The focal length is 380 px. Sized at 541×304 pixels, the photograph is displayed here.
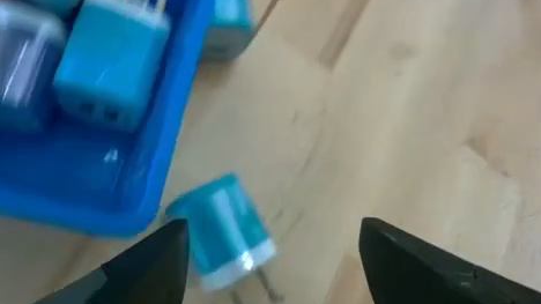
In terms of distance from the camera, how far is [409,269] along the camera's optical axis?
82 millimetres

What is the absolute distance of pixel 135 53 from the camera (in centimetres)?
13.2

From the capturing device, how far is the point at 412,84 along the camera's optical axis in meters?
0.222

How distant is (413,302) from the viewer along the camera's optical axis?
8.0 centimetres

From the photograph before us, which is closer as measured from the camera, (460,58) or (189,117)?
(189,117)

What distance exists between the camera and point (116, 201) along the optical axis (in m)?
0.139

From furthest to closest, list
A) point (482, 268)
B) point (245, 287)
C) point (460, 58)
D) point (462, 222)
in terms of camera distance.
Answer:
point (460, 58), point (462, 222), point (245, 287), point (482, 268)

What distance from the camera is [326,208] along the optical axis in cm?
18.0

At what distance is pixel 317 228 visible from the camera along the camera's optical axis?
175mm

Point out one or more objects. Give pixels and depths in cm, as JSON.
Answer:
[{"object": "blue tray", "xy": [67, 182], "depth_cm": 14.0}, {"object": "teal plug-shaped block", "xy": [215, 231], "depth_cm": 13.1}]

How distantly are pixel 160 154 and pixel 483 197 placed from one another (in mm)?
191

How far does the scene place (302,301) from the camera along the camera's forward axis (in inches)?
6.40

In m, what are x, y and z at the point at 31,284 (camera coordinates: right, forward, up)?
(-0.087, 0.127, -0.048)

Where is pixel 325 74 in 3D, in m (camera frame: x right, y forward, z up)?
(0.028, 0.202, 0.041)

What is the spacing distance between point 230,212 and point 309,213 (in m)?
0.054

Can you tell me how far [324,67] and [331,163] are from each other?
0.173 ft

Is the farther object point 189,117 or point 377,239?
point 189,117

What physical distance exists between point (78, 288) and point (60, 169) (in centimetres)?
9.4
